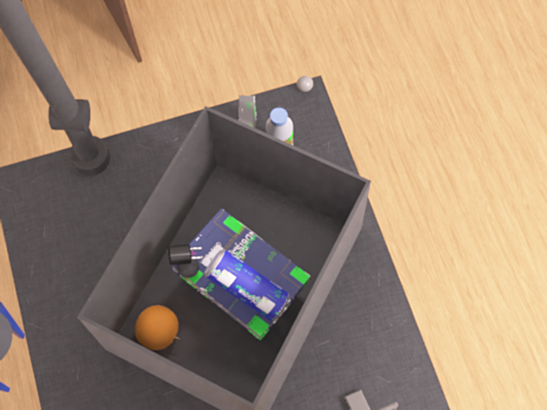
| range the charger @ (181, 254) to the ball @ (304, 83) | 46 centimeters |
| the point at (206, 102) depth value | 262 centimeters |
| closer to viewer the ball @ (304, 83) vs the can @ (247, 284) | the can |
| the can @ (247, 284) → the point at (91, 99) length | 141 centimeters |
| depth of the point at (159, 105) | 262 centimeters |
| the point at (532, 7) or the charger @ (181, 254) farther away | the point at (532, 7) |
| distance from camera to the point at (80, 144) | 156 centimeters |
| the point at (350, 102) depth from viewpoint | 261 centimeters |
